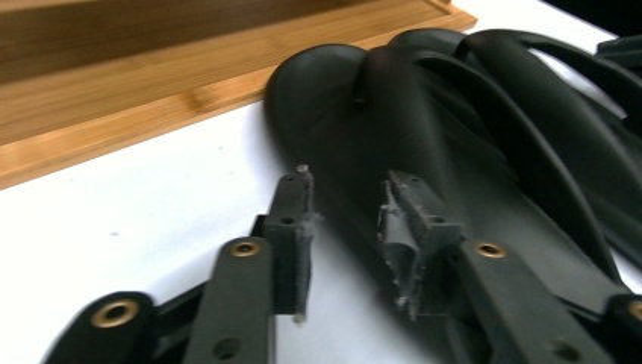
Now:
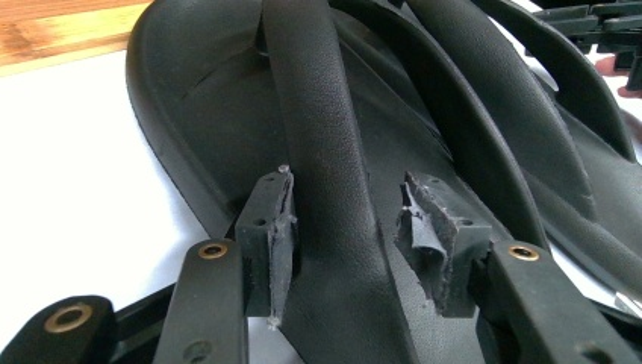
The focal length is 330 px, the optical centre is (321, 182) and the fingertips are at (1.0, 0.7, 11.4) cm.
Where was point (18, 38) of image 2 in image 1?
[194, 101]
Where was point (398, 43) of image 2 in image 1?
[467, 89]
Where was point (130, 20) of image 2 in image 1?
[261, 80]
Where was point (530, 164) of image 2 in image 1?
[596, 183]
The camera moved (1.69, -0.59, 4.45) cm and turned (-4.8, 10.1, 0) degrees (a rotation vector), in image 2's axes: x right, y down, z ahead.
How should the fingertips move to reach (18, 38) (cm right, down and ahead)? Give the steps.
In image 1: (194, 101)
Lens distortion: small
With the camera's turn undone = (194, 101) rotated by (4.8, -10.1, 0) degrees = (117, 62)
Disparity in x = 117 − 18 = 99 px
Pixels from centre = 117 − 321 = -204 px
Depth = (focal length × move right − pixels from centre × move ahead) ÷ disparity = (330 × 1.69 − (-204) × 4.45) ÷ 99 = (557.7 − (-907.8)) ÷ 99 = 1465.5 ÷ 99 = 14.8 cm
Right of the camera = (x − centre x) × depth ÷ focal length = (18 − 321) × 14.8 ÷ 330 = -13.6 cm
Down from the camera = (y − centre y) × depth ÷ focal length = (38 − 182) × 14.8 ÷ 330 = -6.5 cm
Offset = (right, down, depth) − fingertips = (-13.6, -6.5, 14.8) − (1.0, 0.7, 11.4) = (-14.6, -7.2, 3.4) cm
Is that point where the fingertips would close? no
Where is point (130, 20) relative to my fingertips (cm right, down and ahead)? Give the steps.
In image 1: (261, 80)
Lens distortion: small
With the camera's turn undone = (261, 80) rotated by (4.8, -10.1, 0) degrees = (195, 43)
Disparity in x = 195 − 130 = 65 px
Pixels from centre = 195 − 321 = -126 px
Depth = (focal length × move right − pixels from centre × move ahead) ÷ disparity = (330 × 1.69 − (-126) × 4.45) ÷ 65 = (557.7 − (-560.7)) ÷ 65 = 1118.4 ÷ 65 = 17.2 cm
Right of the camera = (x − centre x) × depth ÷ focal length = (130 − 321) × 17.2 ÷ 330 = -10.0 cm
Down from the camera = (y − centre y) × depth ÷ focal length = (20 − 182) × 17.2 ÷ 330 = -8.4 cm
Offset = (right, down, depth) − fingertips = (-10.0, -8.4, 17.2) − (1.0, 0.7, 11.4) = (-11.0, -9.1, 5.8) cm
Is that point where the fingertips would close? no
